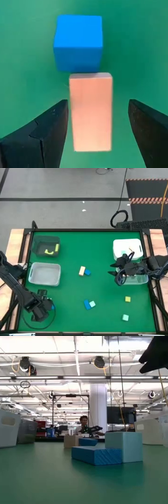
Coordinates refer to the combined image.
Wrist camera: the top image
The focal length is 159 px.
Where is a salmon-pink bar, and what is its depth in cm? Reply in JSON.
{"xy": [91, 112], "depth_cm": 11.7}
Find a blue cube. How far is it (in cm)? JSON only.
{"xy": [78, 42], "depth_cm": 9.6}
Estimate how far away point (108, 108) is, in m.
0.12
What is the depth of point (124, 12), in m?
0.12
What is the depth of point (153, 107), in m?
0.14
